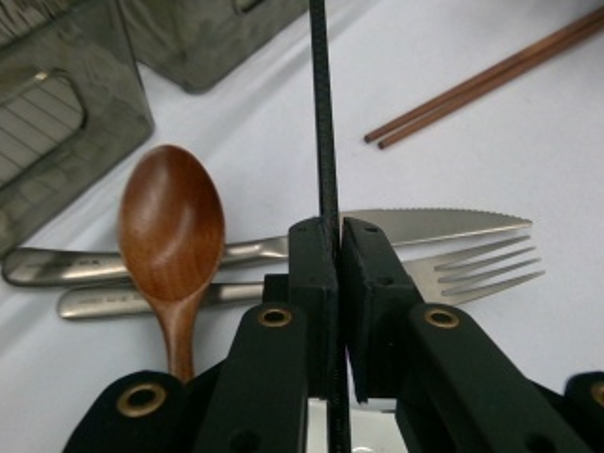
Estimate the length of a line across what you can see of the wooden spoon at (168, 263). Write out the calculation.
Actual span: about 3.7 cm
Edge pixels: (125, 263), (219, 263)
Span in pixels = 219 - 125 = 94 px
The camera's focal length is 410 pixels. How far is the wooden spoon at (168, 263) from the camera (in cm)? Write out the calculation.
Distance = focal length * actual span / span in pixels = 410 * 3.7 / 94 = 16.1 cm
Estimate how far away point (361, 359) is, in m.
0.077
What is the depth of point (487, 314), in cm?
17.6
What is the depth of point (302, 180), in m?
0.205
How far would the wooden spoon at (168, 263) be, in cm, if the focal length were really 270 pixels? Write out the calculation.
Distance = focal length * actual span / span in pixels = 270 * 3.7 / 94 = 10.6 cm
